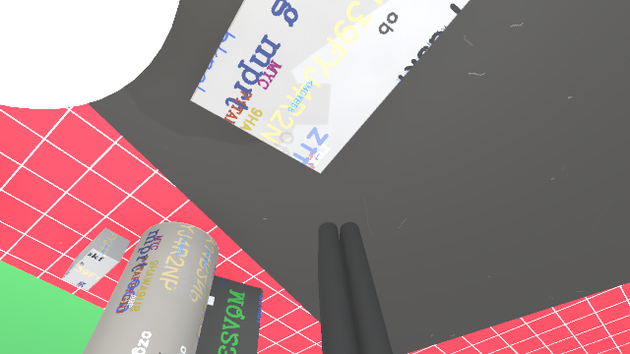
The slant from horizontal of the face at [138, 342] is 90°.
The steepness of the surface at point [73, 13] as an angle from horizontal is 34°.
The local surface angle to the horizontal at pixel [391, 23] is 0°.
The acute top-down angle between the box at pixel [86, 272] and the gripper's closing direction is 44°.
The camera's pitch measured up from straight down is 36°.
